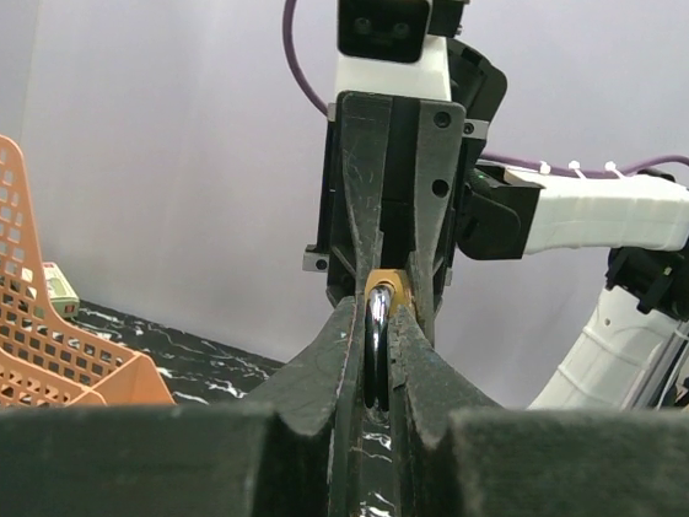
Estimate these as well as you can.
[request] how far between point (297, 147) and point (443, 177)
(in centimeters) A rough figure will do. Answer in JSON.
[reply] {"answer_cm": 57}
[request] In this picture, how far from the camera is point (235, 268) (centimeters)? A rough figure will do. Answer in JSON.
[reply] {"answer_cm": 84}
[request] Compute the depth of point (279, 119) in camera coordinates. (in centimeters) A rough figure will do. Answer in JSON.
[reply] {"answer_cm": 77}
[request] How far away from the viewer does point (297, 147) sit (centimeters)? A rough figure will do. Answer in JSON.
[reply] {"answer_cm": 78}
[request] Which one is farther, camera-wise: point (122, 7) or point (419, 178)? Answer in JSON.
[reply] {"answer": "point (122, 7)"}
